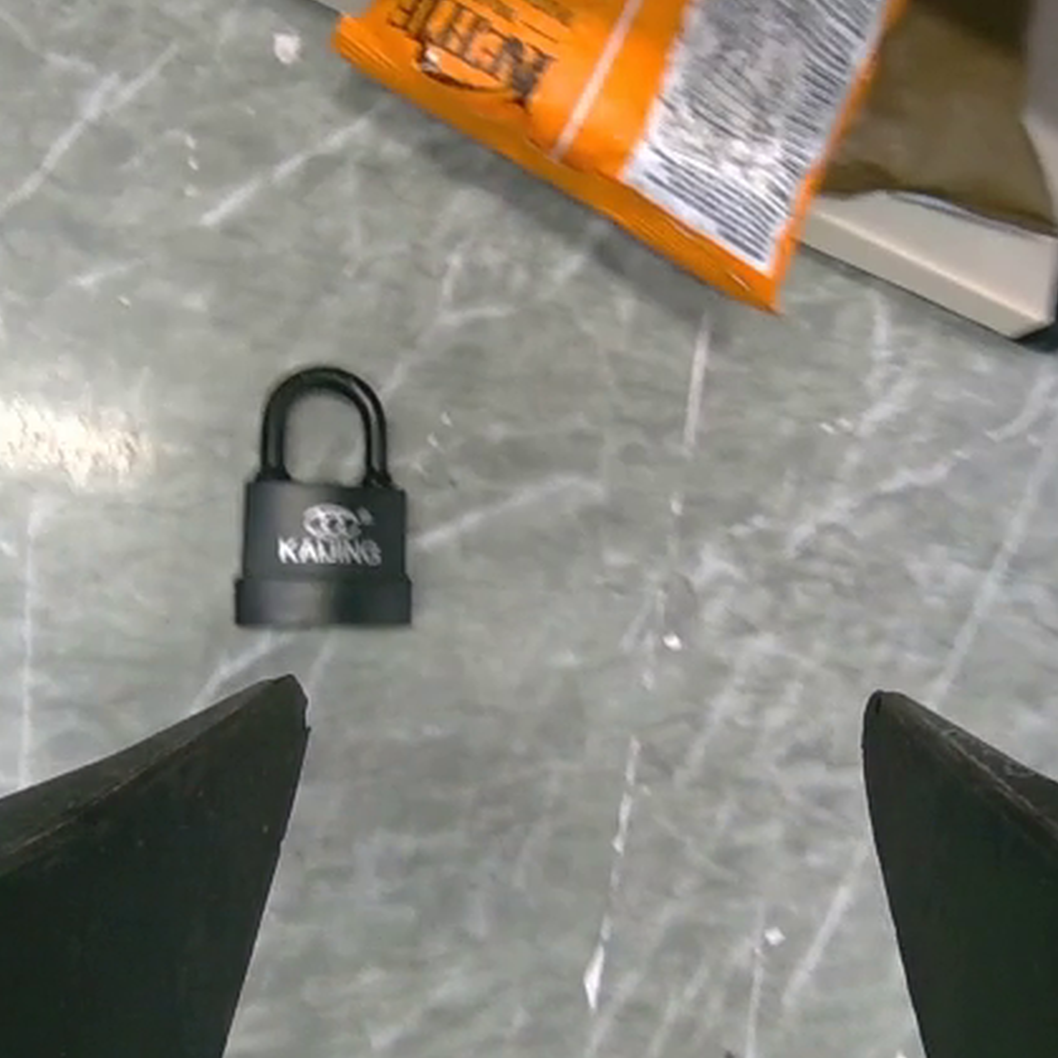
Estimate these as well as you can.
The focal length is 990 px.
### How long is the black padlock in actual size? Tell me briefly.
The span of the black padlock along its longest direction is 9 cm.

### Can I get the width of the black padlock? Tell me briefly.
The breadth of the black padlock is about 5 cm.

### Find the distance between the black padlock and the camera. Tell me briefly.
Measured from the camera, the black padlock is 32 cm away.

